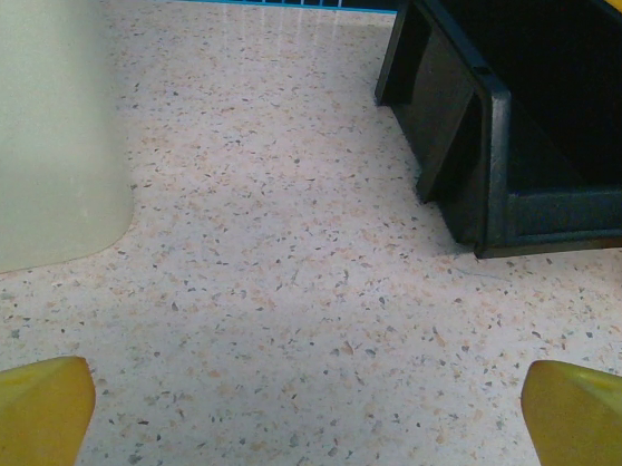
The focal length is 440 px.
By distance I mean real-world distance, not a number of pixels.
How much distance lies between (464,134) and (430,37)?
2.67 inches

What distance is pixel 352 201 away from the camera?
233mm

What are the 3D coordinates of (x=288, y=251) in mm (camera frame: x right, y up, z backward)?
(-11, -9, -206)

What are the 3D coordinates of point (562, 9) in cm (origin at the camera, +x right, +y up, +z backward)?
(15.8, 14.0, -27.1)

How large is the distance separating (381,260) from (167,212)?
4.21 inches

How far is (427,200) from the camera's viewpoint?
0.769 feet

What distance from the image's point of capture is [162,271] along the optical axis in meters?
0.190

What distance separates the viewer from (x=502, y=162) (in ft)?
0.579

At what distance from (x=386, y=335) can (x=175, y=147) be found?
0.153 meters

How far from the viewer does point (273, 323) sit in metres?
0.181

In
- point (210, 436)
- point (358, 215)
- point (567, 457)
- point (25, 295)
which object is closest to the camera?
point (567, 457)

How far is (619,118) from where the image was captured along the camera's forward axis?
9.59 inches

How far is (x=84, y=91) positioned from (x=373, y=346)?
0.470 ft

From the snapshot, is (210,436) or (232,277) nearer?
(210,436)

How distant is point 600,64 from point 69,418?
30.4 centimetres

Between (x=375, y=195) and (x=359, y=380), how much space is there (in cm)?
10.4

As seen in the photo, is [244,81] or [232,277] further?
[244,81]

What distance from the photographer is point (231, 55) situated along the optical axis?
1.031 feet

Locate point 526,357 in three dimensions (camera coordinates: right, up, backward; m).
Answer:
(0.092, -0.053, -0.187)

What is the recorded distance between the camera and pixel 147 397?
0.156m

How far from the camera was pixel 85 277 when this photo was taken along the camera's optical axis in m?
0.183

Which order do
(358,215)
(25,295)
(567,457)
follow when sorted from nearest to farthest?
(567,457) < (25,295) < (358,215)

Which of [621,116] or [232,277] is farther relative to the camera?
[621,116]
